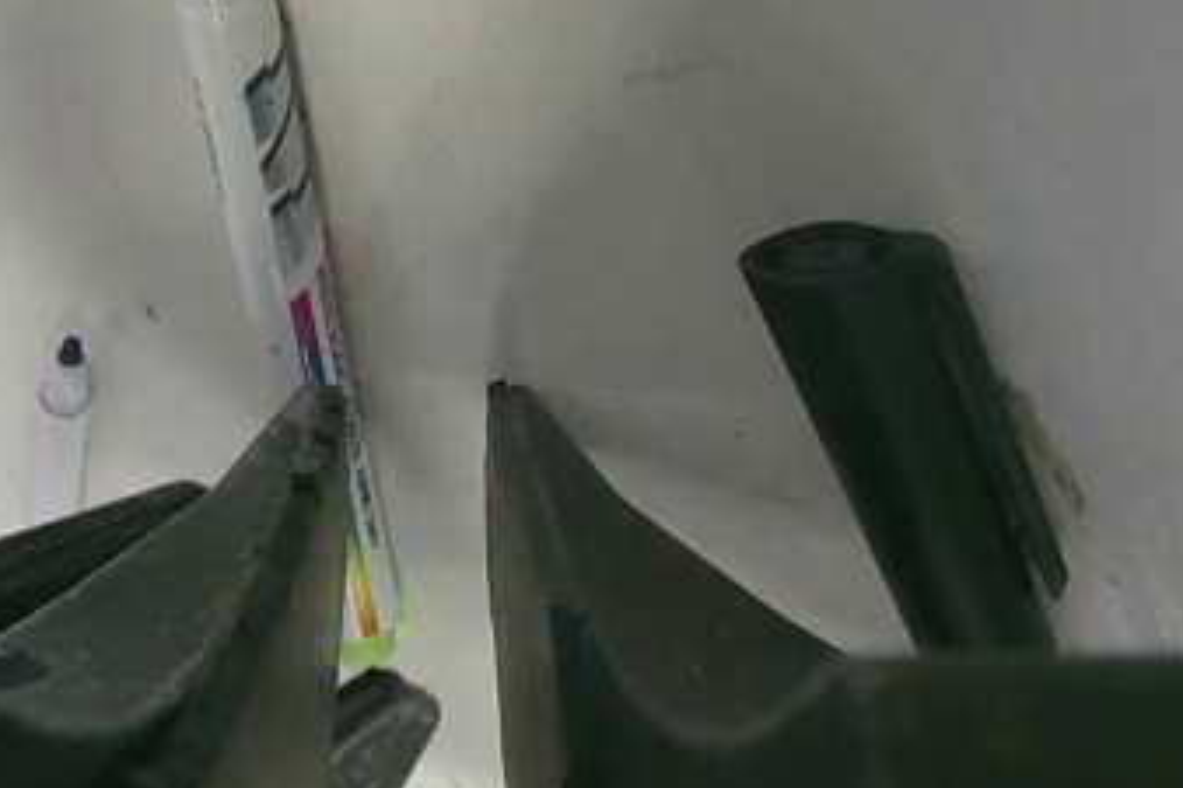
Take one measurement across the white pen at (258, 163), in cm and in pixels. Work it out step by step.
True size ≈ 1.1 cm
Opposite edges: (218, 173), (310, 152)
Size in the image = sqrt((310 - 218)^2 + (173 - 152)^2) = 94 px
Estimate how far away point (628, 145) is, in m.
0.12
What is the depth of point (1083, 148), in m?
0.09
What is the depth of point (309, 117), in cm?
14.9
